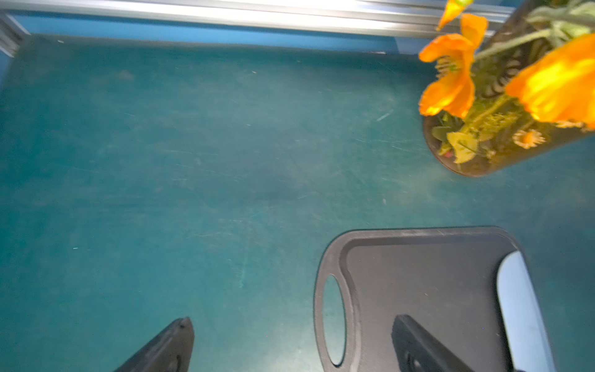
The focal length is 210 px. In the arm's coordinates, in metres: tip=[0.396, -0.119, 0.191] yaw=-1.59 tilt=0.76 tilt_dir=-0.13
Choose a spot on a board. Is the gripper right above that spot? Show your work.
Board: pixel (418, 283)
Going straight down, the gripper lands at: (280, 278)
Error right in the picture ≈ 0.184 m
Error up in the picture ≈ -0.007 m
Picture right, in the arm's axes = (cos(yaw), sin(yaw)) = (cos(-1.59), sin(-1.59)) = (-0.019, -1.000)
Picture up, in the arm's axes = (-sin(yaw), cos(yaw)) = (1.000, -0.019)
Move = error right × picture right + error up × picture up = 0.184 × (-0.019, -1.000) + (-0.007) × (1.000, -0.019) = (-0.010, -0.184) m
New position = tip + move = (0.396, -0.119) + (-0.010, -0.184) = (0.386, -0.303) m
Distance to move = √((-0.010)² + (-0.184)²) = 0.184 m
Lined up (within 0.02 m)? 0.184 ≥ 0.02, so no
